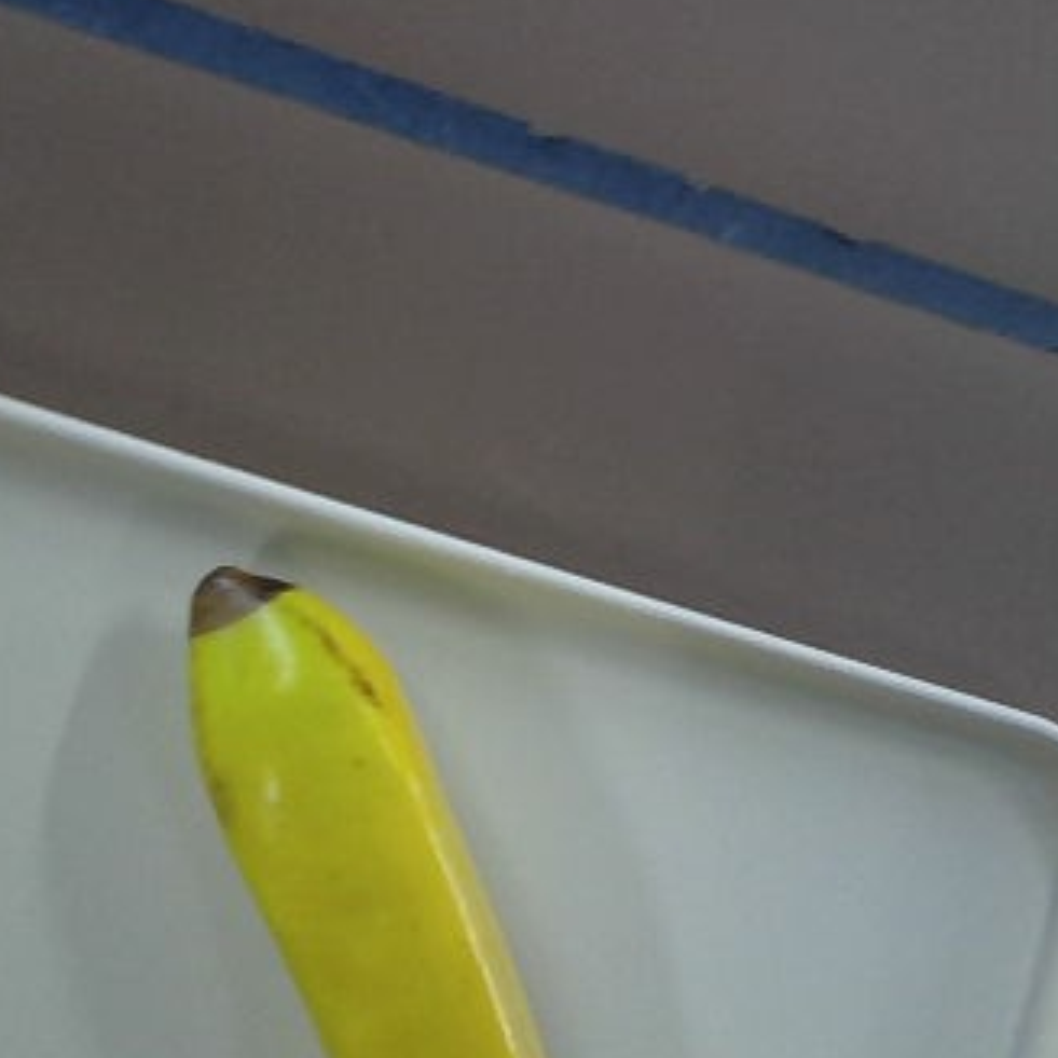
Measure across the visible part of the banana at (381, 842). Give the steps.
Physical size: about 3.0 cm
Edges: (254, 893), (450, 815)
Apparent size = sqrt((450 - 254)^2 + (893 - 815)^2) = 211 px
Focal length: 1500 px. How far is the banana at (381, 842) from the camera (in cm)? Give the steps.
Distance = focal length * physical size / apparent size = 1500 * 3.0 / 211 = 21.3 cm
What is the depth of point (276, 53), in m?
0.258
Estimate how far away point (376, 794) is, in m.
0.224
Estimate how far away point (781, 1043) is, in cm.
27.8
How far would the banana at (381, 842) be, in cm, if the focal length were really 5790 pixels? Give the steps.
Distance = focal length * physical size / apparent size = 5790 * 3.0 / 211 = 82.3 cm
